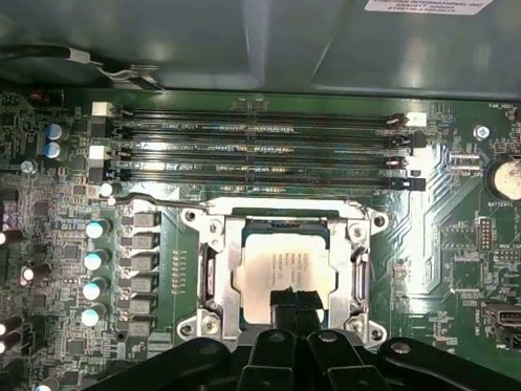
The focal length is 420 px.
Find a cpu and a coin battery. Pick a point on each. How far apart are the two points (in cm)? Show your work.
Cpu: at (286, 268), depth ≈ 20.0 cm
Coin battery: at (511, 178), depth ≈ 20.7 cm
Offset in the image plane ≈ 12.1 cm
Depth offset = 20.7 − 20.0 = 0.7 cm
Straight-line distance = √(offset in the image plane² + depth offset²) = √(12.1² + 0.7²) = 12.1 cm
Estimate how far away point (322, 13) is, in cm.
11.6
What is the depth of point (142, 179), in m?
0.208
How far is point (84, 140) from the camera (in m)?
0.211
